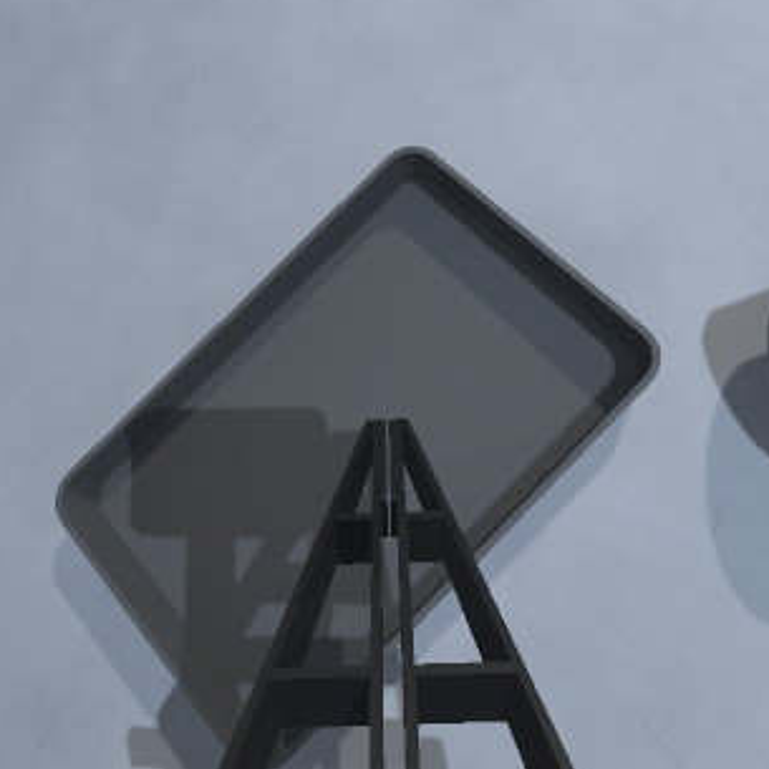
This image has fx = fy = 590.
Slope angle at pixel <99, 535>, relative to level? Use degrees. 89°
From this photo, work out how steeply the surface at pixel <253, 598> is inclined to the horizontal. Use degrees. 0°
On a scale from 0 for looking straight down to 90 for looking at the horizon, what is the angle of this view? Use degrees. 13°
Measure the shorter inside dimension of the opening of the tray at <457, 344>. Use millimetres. 104mm
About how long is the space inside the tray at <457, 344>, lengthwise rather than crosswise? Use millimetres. 164mm
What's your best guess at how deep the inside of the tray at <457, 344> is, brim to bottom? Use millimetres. 19mm
